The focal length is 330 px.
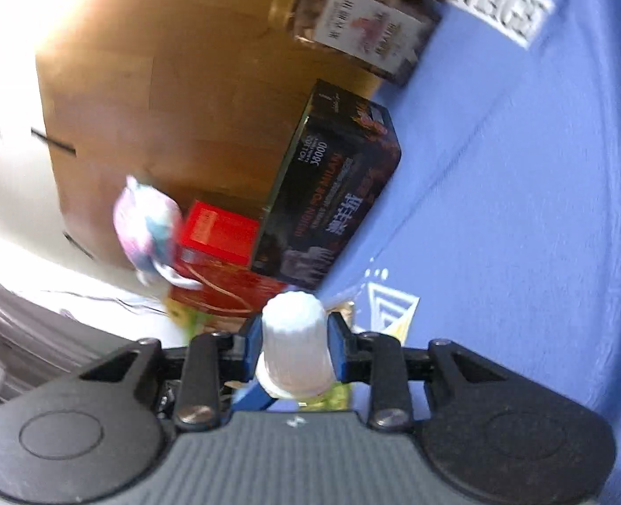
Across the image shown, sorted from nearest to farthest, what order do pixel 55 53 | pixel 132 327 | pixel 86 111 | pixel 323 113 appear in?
pixel 323 113 < pixel 55 53 < pixel 86 111 < pixel 132 327

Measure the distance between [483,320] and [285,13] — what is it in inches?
12.12

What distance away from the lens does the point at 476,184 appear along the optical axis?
0.149 metres

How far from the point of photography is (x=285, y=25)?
0.273 m

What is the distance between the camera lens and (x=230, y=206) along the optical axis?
589 mm

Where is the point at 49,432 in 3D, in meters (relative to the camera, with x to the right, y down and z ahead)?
(-0.047, 0.033, 0.039)

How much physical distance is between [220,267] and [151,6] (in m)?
0.411

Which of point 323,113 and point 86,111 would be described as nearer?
point 323,113

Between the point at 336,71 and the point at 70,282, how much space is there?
0.901 meters

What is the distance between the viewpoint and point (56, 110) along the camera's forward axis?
0.406 metres

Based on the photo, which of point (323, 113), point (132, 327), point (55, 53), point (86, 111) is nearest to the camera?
point (323, 113)

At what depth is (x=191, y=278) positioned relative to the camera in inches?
21.49

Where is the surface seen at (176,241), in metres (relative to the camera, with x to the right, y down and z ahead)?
(-0.224, -0.018, 0.520)

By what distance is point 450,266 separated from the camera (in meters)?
0.158

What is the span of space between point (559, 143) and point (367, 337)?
105mm

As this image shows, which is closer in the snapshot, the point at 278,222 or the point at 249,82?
the point at 278,222

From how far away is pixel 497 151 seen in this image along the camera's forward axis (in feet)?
0.443

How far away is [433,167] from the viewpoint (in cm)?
19.9

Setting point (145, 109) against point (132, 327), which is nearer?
point (145, 109)

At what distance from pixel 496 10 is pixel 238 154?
0.429 metres

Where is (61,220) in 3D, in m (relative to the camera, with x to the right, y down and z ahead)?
(-0.612, -0.075, 0.638)

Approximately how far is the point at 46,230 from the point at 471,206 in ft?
3.100

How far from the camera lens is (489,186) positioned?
139 mm
